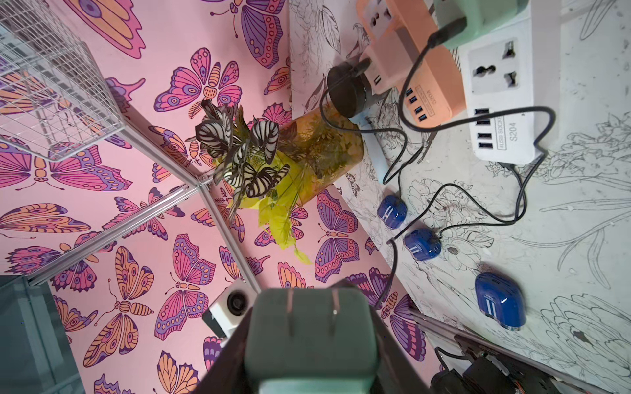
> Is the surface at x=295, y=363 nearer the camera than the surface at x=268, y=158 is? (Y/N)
Y
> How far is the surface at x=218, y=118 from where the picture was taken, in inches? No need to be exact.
I'd estimate 14 inches.
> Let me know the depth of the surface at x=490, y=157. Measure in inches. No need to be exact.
The surface at x=490, y=157 sits about 8 inches away.
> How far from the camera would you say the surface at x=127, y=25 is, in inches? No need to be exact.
About 14 inches.
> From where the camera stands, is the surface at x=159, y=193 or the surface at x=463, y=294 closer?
The surface at x=463, y=294.
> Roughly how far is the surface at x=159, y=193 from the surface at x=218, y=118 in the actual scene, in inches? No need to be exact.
I get 21 inches.
